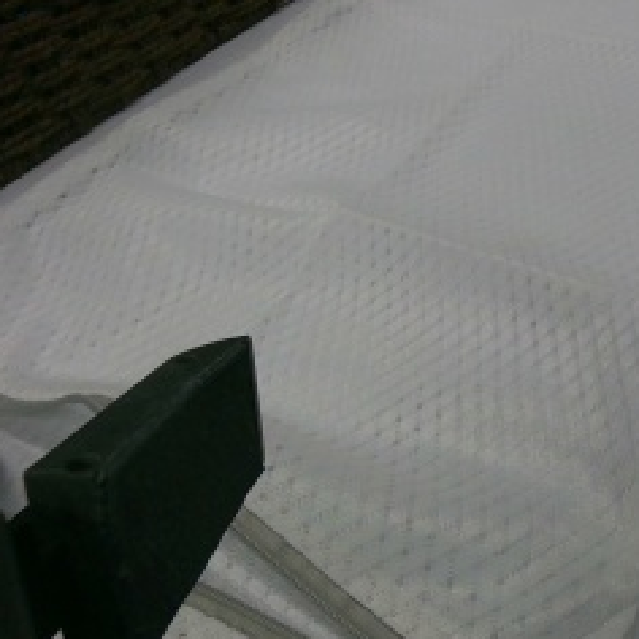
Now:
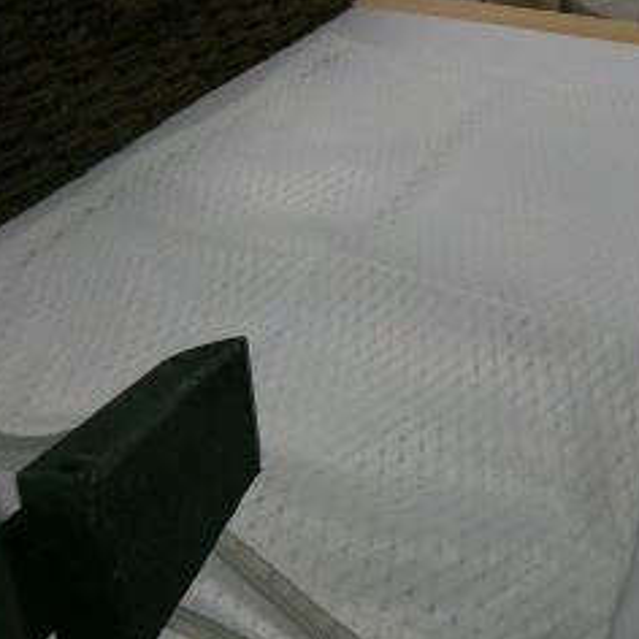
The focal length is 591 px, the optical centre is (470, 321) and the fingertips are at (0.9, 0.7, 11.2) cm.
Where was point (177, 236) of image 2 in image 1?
[184, 196]
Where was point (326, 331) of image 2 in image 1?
[339, 295]
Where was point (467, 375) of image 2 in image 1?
[486, 340]
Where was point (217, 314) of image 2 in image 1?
[226, 277]
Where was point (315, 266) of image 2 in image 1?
[327, 227]
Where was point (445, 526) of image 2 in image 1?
[464, 499]
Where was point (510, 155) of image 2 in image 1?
[531, 111]
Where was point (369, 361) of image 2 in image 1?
[384, 326]
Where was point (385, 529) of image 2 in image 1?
[401, 501]
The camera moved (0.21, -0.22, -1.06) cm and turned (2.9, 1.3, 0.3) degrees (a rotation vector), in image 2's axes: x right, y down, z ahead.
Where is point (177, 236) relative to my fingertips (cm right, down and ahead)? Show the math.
Same point in image 1: (184, 196)
Lens distortion: small
With the camera's turn undone = (184, 196) rotated by (-2.9, -1.3, -0.3) degrees = (169, 227)
Disparity in y = 227 - 236 = -9 px, too small to triangulate
Depth by eye: about 26.2 cm
Right of the camera = (x - centre x) * depth / focal length = (177 - 470) * 26.2 / 591 = -13.0 cm
Down from the camera = (y - centre y) * depth / focal length = (236 - 321) * 26.2 / 591 = -3.8 cm
From the fingertips = (right, down, depth) - fingertips = (-13.0, -3.8, 26.2) - (0.9, 0.7, 11.2) = (-13.9, -4.5, 15.0) cm
Between the fingers? no
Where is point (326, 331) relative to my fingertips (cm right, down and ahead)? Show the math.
Same point in image 1: (339, 295)
Lens distortion: small
With the camera's turn undone = (339, 295) rotated by (-2.9, -1.3, -0.3) degrees = (325, 326)
Disparity in y = 326 - 331 = -5 px, too small to triangulate
Depth by eye: about 22.1 cm
Right of the camera = (x - centre x) * depth / focal length = (326 - 470) * 22.1 / 591 = -5.4 cm
Down from the camera = (y - centre y) * depth / focal length = (331 - 321) * 22.1 / 591 = 0.4 cm
From the fingertips = (right, down, depth) - fingertips = (-5.4, 0.4, 22.1) - (0.9, 0.7, 11.2) = (-6.3, -0.3, 10.9) cm
Between the fingers? no
